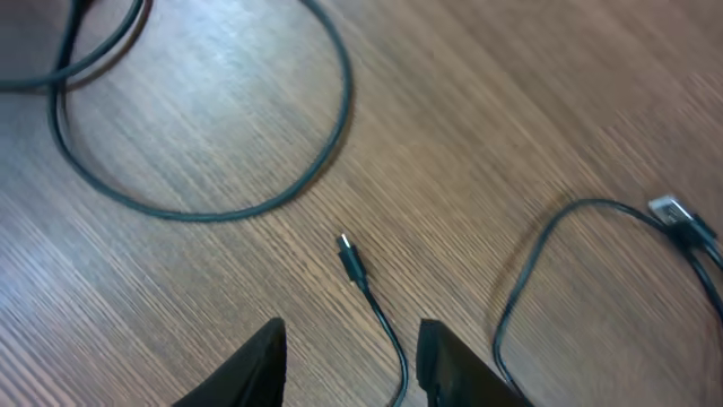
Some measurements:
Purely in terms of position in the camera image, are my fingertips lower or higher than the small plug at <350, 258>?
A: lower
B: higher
A
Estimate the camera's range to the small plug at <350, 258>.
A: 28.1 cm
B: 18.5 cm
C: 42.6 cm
B
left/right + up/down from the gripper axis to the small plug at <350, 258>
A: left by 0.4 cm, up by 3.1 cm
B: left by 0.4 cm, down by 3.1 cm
B
